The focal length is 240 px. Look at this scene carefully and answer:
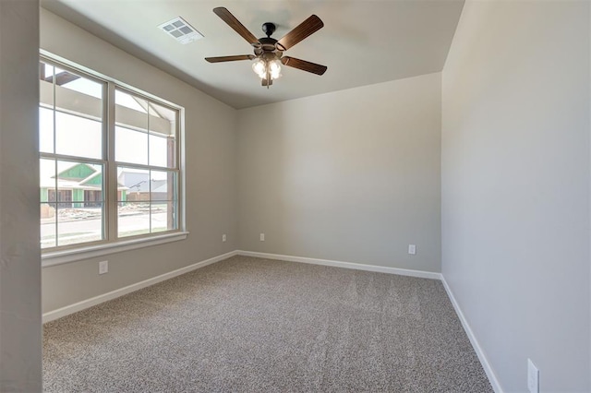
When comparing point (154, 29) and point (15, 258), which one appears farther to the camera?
point (154, 29)

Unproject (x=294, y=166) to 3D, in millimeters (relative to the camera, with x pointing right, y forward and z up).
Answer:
(-23, 3938, 494)

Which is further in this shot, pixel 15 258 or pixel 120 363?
pixel 120 363

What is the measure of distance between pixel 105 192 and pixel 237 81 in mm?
2092

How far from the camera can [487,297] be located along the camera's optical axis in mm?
1500

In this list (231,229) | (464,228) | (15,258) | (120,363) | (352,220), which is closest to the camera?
(15,258)

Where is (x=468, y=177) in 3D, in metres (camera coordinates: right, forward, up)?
(1.38, 1.91, 0.15)

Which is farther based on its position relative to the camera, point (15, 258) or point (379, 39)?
point (379, 39)

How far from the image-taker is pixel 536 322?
0.98m

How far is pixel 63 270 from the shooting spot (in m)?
2.14

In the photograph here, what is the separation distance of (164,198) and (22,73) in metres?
2.93

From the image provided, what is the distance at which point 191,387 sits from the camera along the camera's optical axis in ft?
4.51

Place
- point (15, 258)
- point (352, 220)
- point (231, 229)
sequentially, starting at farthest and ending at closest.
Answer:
point (231, 229), point (352, 220), point (15, 258)

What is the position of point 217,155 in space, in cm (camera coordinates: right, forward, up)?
(-128, 393, 68)

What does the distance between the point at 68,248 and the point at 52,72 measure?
5.25 ft

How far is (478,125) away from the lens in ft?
5.47

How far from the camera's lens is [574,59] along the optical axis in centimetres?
79

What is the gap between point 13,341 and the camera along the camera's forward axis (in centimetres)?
51

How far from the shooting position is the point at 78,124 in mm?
2318

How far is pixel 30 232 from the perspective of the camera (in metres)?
0.55

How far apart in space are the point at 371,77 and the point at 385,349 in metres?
3.07

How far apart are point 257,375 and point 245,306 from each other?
917 millimetres

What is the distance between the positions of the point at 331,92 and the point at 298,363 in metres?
3.40
